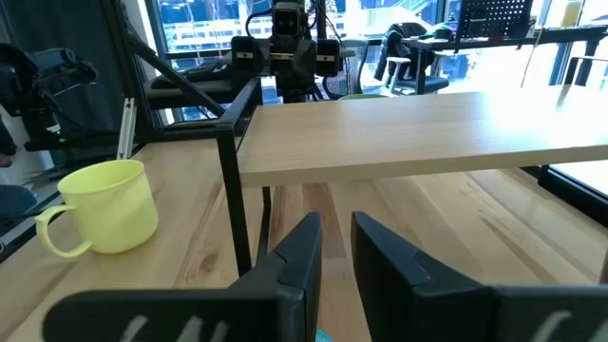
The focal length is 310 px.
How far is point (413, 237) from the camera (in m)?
0.366
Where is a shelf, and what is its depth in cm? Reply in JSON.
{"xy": [417, 133], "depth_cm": 25.6}
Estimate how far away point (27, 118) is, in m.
0.709
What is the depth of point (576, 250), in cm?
33.0
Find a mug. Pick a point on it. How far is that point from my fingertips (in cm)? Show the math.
Where the fingertips would meet: at (340, 224), depth: about 10.9 cm
Mug: at (104, 206), depth: about 33.0 cm
Ahead = object depth - fingertip depth = 33.0 - 10.9 = 22.1 cm
Right of the fingertips: about -23.3 cm
Down from the fingertips: about 1.9 cm
Total distance = sqrt(ahead^2 + right^2 + down^2) = sqrt(22.1^2 + (-23.3)^2 + 1.9^2) = 32.2 cm
